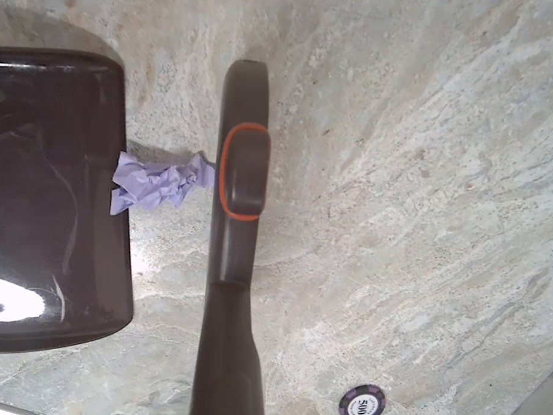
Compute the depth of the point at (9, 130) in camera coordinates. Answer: 20.9 cm.
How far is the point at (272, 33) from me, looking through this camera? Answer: 24.5 cm.
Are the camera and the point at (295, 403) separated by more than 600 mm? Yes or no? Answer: No.
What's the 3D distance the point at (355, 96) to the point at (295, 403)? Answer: 22.5 cm.
